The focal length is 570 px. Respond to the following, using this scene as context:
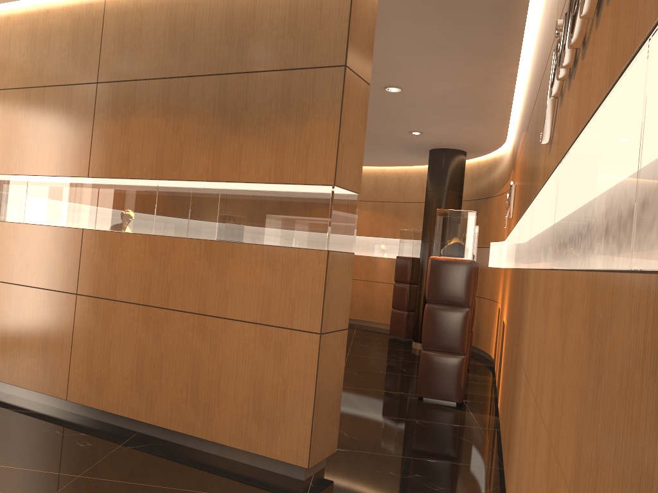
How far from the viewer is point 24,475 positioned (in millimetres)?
3266

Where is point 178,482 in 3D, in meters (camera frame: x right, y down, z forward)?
(-0.89, 1.40, 3.37)

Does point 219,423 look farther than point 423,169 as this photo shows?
No

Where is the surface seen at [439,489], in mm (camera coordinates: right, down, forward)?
(700, 1546, 3622)

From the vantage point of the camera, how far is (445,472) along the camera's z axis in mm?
3923

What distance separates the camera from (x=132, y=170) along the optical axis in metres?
4.26

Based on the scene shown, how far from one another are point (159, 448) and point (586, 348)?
11.0 ft

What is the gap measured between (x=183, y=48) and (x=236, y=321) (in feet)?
6.55

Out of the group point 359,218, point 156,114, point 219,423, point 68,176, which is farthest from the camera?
point 359,218

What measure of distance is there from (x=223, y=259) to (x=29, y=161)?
7.13 feet

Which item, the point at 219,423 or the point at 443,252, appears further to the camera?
the point at 443,252

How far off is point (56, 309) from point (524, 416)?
11.9 ft

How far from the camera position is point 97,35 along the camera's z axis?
4.49 meters

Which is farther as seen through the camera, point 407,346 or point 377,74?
point 407,346

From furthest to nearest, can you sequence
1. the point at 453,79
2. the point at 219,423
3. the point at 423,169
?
1. the point at 423,169
2. the point at 453,79
3. the point at 219,423

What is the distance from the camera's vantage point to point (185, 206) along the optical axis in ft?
13.2

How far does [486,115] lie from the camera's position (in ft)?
23.2

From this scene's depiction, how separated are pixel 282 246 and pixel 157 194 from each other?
1136mm

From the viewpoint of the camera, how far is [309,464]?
11.5ft

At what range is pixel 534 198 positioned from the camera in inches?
128

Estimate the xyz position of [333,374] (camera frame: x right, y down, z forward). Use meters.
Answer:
(0.03, 0.83, 3.71)

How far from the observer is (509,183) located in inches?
329

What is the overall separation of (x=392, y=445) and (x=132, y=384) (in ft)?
6.61
